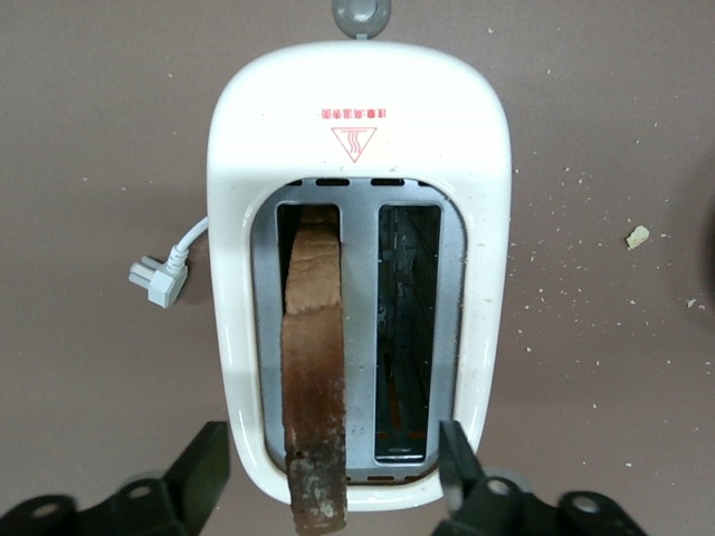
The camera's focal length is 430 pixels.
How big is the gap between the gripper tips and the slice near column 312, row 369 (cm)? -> About 4.9 cm from the slice near column 312, row 369.
